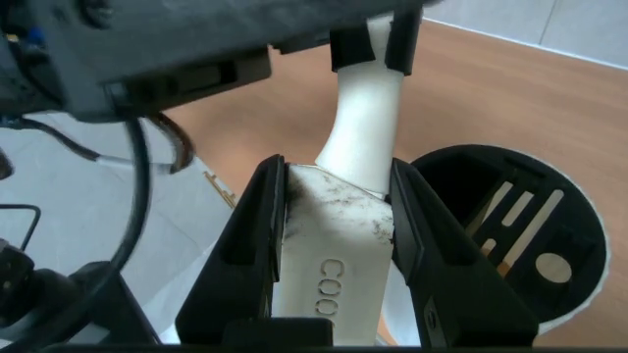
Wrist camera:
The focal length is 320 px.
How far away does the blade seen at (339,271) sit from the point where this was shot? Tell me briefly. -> Roughly 12.8 cm.
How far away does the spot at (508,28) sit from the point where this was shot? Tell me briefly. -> Roughly 64.8 cm.
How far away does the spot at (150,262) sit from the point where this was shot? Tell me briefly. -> Roughly 125.5 cm.
